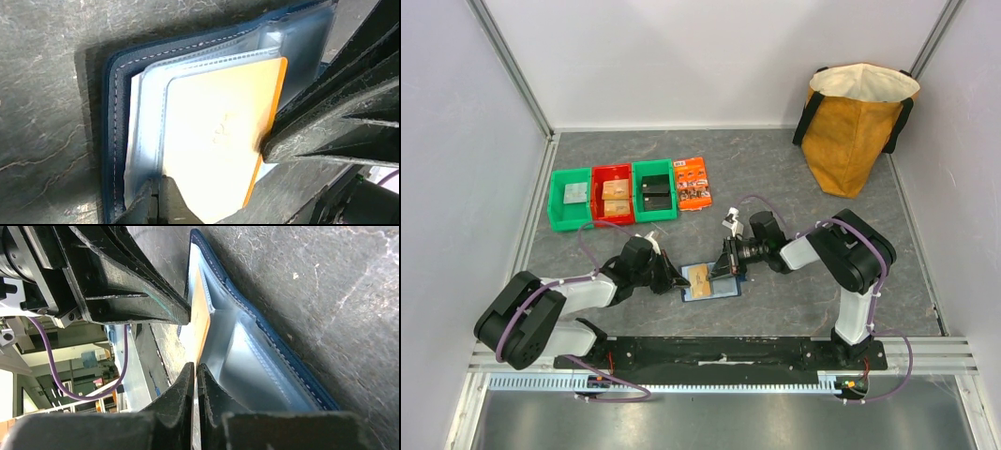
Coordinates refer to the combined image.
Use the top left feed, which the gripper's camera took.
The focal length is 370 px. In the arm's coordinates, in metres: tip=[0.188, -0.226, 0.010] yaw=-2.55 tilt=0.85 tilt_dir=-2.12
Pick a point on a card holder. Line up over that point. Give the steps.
Card holder: pixel (111, 126)
Where the gripper would land: (144, 178)
Offset right in the picture ≈ -0.018 m
Offset up in the picture ≈ 0.035 m
Picture right, in the arm's axes = (cos(yaw), sin(yaw)) = (cos(-2.55), sin(-2.55)) = (-0.830, -0.558)
Picture up, in the arm's axes = (-sin(yaw), cos(yaw)) = (0.558, -0.830)
Move = offset right · picture right + offset up · picture up = -0.018 · (-0.830, -0.558) + 0.035 · (0.558, -0.830) = (0.034, -0.019) m
Target = tip + move = (0.188, -0.226) + (0.034, -0.019) = (0.222, -0.245) m
Distance to move = √(0.034² + (-0.019)²) = 0.039 m
Lined up already (within 0.02 m)? 0.039 ≥ 0.02, so no
